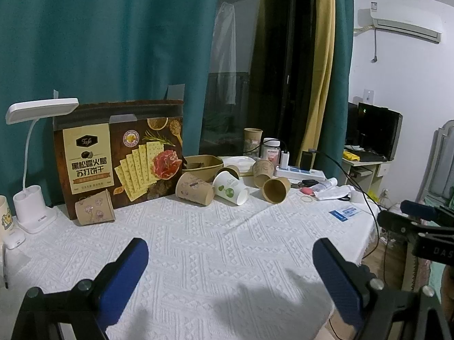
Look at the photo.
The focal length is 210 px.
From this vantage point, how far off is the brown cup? Approx. 527 mm
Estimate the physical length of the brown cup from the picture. Approx. 97 mm
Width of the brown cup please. Approx. 63 mm
